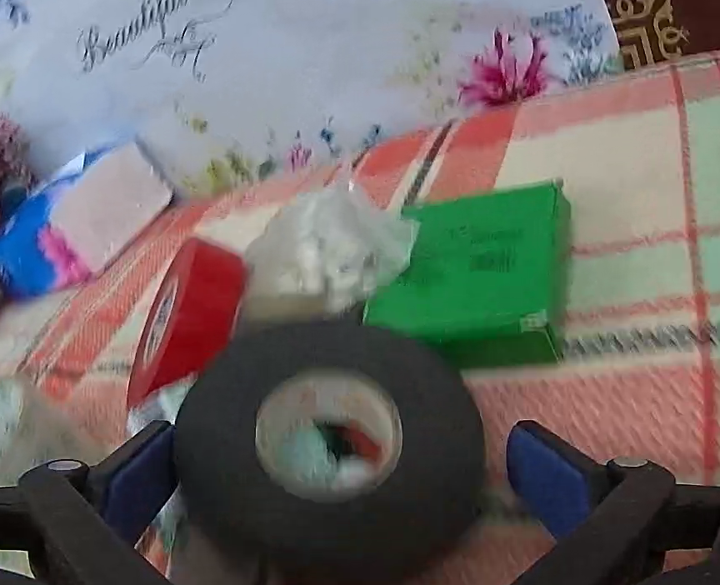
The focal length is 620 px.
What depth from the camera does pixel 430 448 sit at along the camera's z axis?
14.2cm

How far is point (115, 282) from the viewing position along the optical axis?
35.7 cm

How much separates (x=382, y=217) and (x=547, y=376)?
7.6 cm

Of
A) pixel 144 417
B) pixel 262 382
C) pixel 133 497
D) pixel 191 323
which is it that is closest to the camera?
pixel 133 497

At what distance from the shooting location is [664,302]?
6.33 inches

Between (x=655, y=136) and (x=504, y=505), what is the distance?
15.6 cm

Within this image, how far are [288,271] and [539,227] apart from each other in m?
0.08

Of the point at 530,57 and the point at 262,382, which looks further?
the point at 530,57

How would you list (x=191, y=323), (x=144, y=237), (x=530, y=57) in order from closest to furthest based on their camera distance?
1. (x=191, y=323)
2. (x=530, y=57)
3. (x=144, y=237)

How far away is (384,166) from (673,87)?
0.475ft

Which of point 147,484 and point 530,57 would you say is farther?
point 530,57

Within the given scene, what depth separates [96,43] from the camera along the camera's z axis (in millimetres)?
368

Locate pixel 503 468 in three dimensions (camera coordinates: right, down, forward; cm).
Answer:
(3.6, 4.4, 14.8)

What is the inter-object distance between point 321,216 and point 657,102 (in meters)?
0.15

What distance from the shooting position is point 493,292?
6.63 inches

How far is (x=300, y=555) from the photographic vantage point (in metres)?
0.12

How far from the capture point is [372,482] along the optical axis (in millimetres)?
135

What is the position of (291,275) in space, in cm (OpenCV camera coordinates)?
(-2.2, -0.6, 20.2)

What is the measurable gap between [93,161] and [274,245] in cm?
24.3

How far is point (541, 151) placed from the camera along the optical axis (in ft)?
0.81

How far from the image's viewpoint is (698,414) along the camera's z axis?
0.429 feet

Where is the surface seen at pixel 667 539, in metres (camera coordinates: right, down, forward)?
(0.048, 0.038, 0.082)

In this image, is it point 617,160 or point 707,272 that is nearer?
point 707,272
